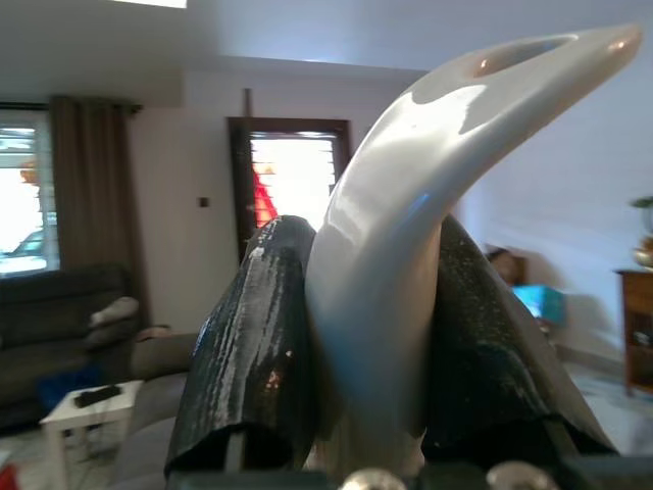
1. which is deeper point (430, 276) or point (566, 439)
point (566, 439)
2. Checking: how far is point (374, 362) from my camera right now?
0.063 m
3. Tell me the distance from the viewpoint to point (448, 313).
0.064 m
